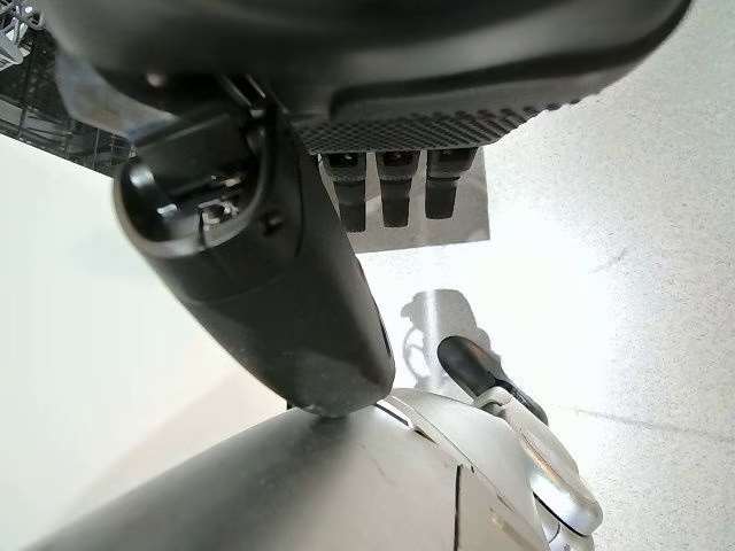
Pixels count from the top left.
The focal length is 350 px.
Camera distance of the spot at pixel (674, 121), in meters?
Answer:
Around 0.540 m.
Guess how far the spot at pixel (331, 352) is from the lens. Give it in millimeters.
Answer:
I'd estimate 79 mm.
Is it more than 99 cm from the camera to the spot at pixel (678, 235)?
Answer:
No.
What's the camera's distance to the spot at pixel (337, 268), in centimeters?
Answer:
Its depth is about 6.9 cm.
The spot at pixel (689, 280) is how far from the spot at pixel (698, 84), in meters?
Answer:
Approximately 0.307 m.
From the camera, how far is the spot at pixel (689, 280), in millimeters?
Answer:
The camera is 519 mm from the spot at pixel (689, 280).
